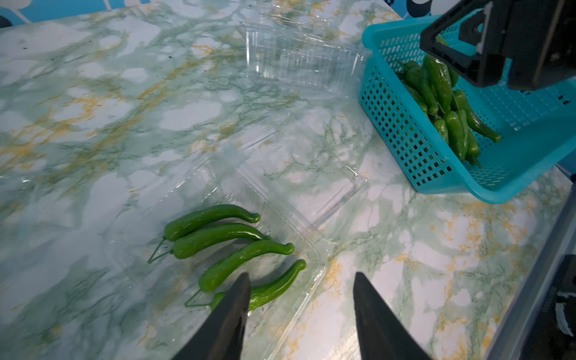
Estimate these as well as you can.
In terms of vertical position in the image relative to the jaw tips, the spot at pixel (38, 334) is further down.
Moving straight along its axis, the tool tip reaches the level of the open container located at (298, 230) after 5.4 inches.
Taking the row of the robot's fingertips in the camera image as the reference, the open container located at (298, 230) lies above it.
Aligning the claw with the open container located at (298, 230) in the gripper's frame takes 0.1 inches to the right and 3.8 inches down.
